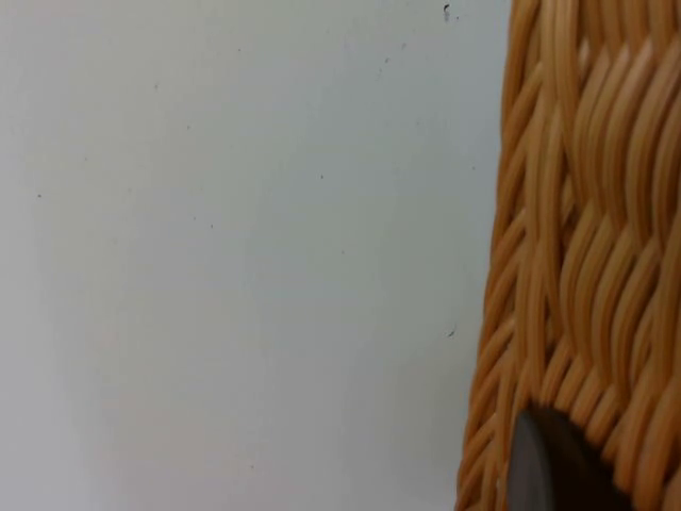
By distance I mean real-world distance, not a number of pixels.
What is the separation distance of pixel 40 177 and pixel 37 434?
3.29 inches

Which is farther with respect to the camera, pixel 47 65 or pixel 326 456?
pixel 326 456

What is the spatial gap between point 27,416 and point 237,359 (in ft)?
0.228

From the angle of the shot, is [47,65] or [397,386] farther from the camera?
[397,386]

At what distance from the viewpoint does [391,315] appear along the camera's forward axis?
24.9cm

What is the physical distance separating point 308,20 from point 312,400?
13.7 cm

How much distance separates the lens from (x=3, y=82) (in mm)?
188

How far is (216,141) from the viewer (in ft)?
0.708

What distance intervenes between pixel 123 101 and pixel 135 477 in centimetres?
12.9

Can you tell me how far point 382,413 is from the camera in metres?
0.263

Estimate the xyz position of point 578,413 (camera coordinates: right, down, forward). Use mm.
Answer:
(38, 24, 106)

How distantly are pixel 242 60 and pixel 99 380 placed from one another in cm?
11.5

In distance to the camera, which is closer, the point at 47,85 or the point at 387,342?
the point at 47,85

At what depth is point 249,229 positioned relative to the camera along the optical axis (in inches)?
8.91

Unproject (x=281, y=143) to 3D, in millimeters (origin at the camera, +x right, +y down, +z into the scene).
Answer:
(-21, -42, 220)

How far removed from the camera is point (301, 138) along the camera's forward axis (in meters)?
0.220

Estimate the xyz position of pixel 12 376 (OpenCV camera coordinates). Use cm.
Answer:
(-10.4, 3.4, 20.7)

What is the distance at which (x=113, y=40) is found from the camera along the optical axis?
7.78 inches

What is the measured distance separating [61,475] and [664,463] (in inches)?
7.70

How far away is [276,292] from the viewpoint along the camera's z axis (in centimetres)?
23.6

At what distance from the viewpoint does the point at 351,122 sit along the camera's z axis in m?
0.223
